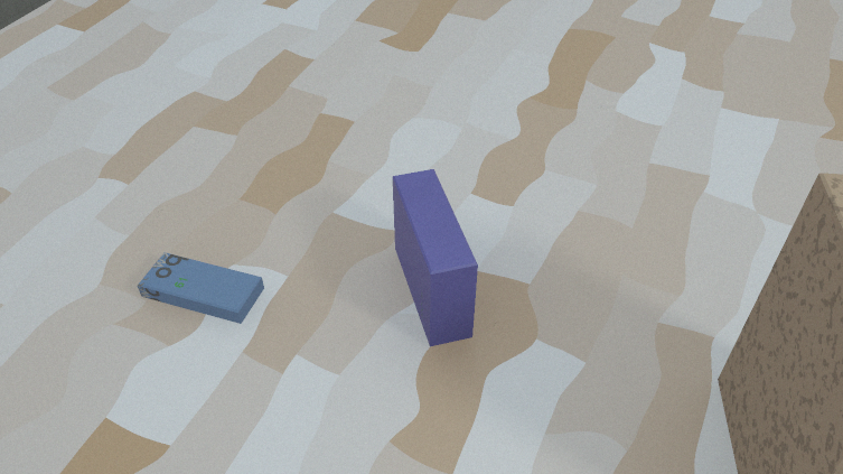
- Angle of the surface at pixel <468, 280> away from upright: 0 deg
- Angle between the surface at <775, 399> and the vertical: 0 deg
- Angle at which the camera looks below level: 44 deg
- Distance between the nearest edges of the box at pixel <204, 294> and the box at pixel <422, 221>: 6.4 cm
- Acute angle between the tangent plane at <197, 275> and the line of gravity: 90 deg
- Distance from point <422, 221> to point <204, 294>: 10.4 cm
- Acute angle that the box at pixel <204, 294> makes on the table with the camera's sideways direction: 18 deg
